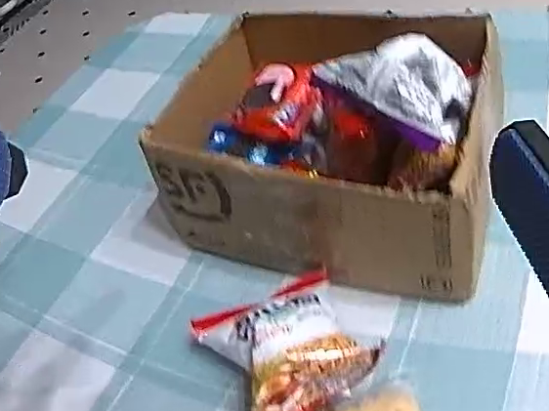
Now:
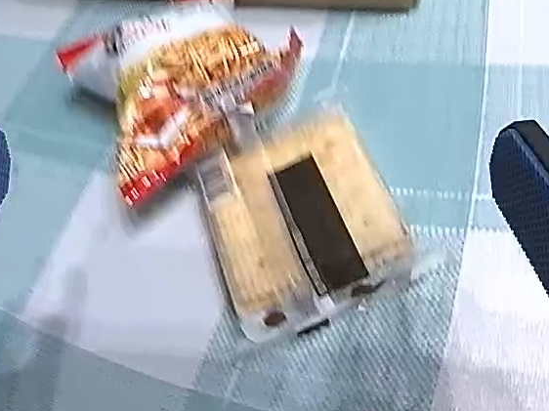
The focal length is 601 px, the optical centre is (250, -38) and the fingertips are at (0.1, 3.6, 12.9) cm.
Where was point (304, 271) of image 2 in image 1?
out of view
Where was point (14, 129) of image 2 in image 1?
[143, 365]
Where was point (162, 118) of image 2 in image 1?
[284, 395]
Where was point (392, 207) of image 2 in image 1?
out of view
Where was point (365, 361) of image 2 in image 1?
out of view
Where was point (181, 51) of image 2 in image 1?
[301, 353]
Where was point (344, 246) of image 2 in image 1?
out of view
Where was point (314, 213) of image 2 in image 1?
out of view
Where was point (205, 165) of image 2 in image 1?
out of view
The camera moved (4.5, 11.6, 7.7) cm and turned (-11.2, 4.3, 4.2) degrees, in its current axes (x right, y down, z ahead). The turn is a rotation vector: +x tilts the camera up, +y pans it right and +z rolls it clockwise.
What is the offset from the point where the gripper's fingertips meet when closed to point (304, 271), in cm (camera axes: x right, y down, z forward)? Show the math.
Same point in image 1: out of view, so can't triangulate
Depth by eye ~ 18.5 cm
Right of the camera ~ 1.8 cm
Down from the camera ~ 10.6 cm
From the fingertips = (right, down, depth) - fingertips = (1.8, 10.6, 18.5) - (0.1, 3.6, 12.9) = (1.7, 7.0, 5.6) cm
Is that point where the fingertips would close? no
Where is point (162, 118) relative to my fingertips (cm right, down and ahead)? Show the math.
Same point in image 1: (284, 395)
Lens distortion: too large to triangulate
Depth by eye ~ 22.0 cm
Right of the camera ~ -3.3 cm
Down from the camera ~ 5.9 cm
From the fingertips = (right, down, depth) - fingertips = (-3.3, 5.9, 22.0) - (0.1, 3.6, 12.9) = (-3.4, 2.3, 9.1) cm
Is that point where the fingertips would close? no
